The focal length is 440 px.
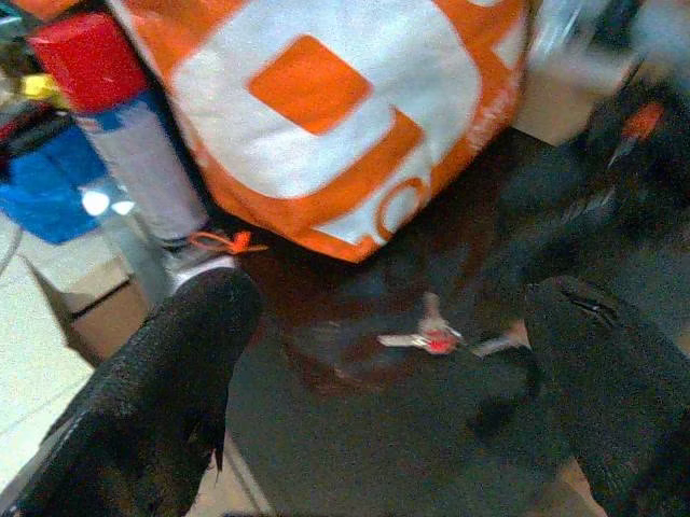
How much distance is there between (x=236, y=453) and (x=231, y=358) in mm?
211

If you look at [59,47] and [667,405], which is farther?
[59,47]

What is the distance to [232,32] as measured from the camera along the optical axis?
218 millimetres

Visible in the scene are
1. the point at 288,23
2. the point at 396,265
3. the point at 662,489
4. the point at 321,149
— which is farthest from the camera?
the point at 396,265

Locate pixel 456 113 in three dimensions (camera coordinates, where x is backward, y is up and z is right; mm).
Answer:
(-318, 106, 78)

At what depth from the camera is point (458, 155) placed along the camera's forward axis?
0.35 m

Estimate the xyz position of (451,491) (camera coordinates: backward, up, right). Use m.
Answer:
(-0.232, -0.124, 0.055)

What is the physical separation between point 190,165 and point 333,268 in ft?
0.49

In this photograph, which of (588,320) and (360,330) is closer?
(588,320)

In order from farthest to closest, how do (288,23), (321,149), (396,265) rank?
(396,265)
(321,149)
(288,23)

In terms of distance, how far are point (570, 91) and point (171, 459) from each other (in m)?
0.41

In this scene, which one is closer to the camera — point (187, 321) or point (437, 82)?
point (187, 321)

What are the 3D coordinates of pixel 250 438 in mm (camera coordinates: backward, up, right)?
(-272, -112, -61)

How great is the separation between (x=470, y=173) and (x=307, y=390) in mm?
236

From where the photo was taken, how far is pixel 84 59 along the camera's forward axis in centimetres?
27.0

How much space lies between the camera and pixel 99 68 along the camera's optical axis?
0.28m

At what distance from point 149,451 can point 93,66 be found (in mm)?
292

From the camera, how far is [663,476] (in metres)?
0.06

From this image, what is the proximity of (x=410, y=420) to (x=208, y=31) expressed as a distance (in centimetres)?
24.0

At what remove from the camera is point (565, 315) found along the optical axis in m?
0.08

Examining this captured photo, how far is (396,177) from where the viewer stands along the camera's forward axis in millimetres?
310

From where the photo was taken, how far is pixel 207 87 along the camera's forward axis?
9.35 inches

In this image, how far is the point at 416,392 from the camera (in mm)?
270
